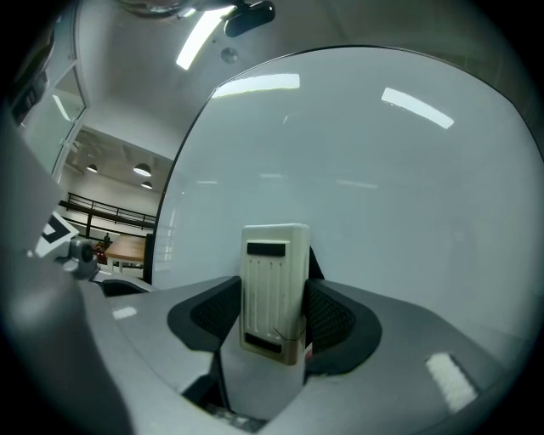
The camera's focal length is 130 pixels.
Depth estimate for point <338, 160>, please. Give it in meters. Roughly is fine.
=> 0.14
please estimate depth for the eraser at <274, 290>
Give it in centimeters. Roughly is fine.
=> 8
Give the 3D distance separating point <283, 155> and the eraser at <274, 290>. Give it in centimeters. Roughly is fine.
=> 17
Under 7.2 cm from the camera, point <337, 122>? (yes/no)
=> No
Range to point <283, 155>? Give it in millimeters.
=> 177
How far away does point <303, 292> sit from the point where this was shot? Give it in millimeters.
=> 86
